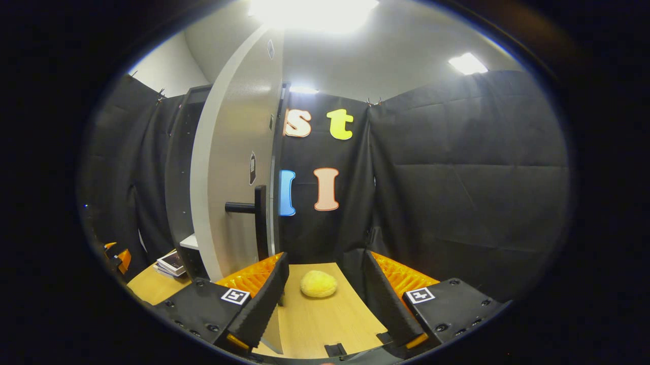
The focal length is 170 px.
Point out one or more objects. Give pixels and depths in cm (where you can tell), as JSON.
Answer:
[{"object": "dark bar handle", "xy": [261, 220]}, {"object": "books", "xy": [170, 263]}, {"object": "open door", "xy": [233, 167], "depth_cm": 14.8}]

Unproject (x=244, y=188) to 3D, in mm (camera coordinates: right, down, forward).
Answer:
(-103, 3, 186)

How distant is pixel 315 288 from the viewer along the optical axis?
0.51 meters

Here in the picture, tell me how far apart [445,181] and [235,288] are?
76.1 centimetres

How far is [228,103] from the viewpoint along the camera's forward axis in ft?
0.35

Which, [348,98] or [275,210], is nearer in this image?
[275,210]

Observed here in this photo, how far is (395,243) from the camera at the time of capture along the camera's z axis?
78.6 cm

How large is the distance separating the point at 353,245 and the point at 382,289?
945 millimetres

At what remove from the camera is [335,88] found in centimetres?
102.7

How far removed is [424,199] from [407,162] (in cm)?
23.1

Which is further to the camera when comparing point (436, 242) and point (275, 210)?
point (436, 242)

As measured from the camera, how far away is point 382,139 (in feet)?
2.98

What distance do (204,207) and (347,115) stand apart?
112.0 cm

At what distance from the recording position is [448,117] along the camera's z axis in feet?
1.77

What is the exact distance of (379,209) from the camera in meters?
0.92

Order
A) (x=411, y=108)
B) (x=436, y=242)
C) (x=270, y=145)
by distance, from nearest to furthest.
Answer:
(x=270, y=145)
(x=436, y=242)
(x=411, y=108)

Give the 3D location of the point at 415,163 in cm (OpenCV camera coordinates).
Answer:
(43.8, -12.5, 70.3)

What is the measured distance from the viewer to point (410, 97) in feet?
2.41
